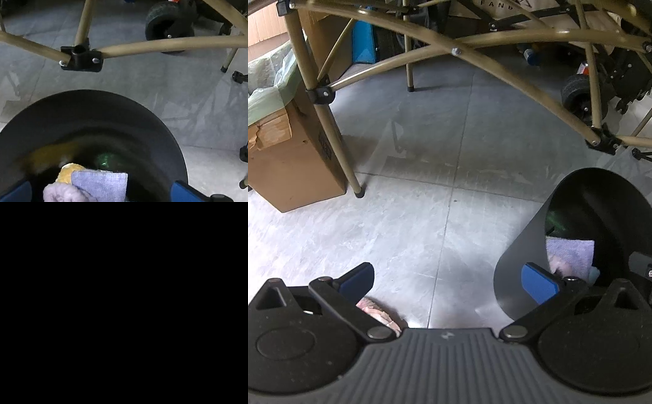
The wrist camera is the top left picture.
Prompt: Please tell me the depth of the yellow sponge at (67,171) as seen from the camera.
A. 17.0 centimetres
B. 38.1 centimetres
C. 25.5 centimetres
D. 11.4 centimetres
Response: B

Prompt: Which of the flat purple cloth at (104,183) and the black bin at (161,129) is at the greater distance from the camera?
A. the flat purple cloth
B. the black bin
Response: A

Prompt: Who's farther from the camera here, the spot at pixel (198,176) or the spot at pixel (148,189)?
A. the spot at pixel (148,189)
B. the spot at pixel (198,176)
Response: B

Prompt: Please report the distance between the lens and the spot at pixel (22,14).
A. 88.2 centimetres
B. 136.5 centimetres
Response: A

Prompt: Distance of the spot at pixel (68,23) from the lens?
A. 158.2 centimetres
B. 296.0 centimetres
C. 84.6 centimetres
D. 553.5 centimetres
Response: C

